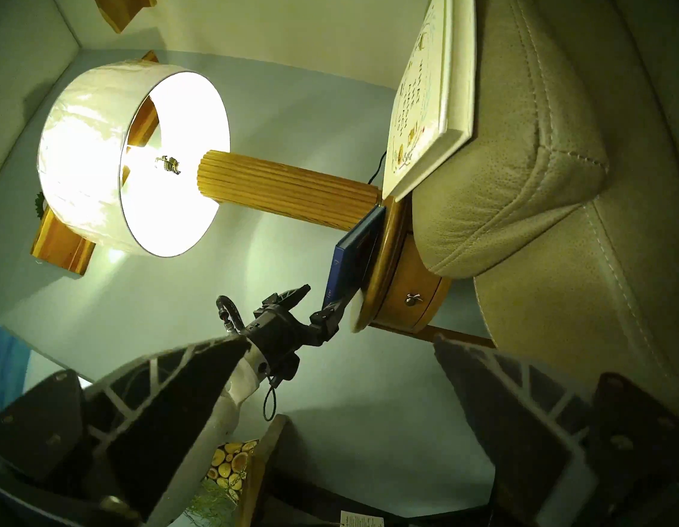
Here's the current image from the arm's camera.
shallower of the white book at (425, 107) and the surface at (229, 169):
the white book at (425, 107)
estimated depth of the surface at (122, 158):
473 mm
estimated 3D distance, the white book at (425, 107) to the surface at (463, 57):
37 mm
